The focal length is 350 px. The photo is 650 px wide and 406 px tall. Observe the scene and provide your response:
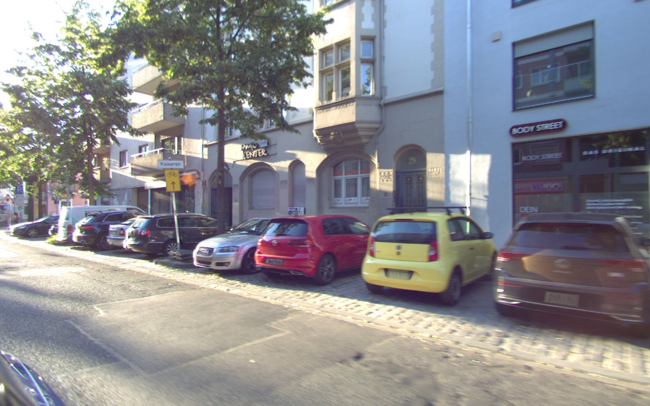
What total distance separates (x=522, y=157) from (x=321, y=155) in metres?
7.53

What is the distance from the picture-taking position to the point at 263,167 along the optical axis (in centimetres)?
1777

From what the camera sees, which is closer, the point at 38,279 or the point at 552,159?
the point at 38,279

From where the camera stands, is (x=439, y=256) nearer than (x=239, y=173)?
Yes

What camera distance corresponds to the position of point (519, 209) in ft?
34.8

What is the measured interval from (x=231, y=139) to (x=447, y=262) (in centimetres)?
1640

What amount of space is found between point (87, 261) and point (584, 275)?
44.7ft

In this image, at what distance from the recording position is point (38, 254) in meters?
14.5

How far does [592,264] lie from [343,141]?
10.6 m

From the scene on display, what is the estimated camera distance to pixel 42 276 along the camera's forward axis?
28.6ft

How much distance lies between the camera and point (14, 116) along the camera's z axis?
1597 cm

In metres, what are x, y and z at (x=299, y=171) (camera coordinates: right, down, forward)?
(-1.20, -1.42, 16.27)

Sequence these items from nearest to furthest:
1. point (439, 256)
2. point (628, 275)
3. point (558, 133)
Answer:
point (628, 275) < point (439, 256) < point (558, 133)

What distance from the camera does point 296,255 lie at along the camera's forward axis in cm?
699

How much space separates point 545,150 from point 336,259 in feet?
22.7

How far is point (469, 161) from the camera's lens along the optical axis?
11.3 m

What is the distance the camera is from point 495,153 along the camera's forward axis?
35.6 ft

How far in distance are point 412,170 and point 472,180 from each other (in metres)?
2.19

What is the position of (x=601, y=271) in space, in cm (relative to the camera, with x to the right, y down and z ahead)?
(309, 75, 405)

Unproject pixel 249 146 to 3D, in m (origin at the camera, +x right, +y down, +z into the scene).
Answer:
(-3.91, -2.85, 18.20)

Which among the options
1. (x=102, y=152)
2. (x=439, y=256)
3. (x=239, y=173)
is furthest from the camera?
(x=102, y=152)

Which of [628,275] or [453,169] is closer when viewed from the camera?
[628,275]

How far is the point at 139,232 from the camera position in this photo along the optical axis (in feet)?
36.8
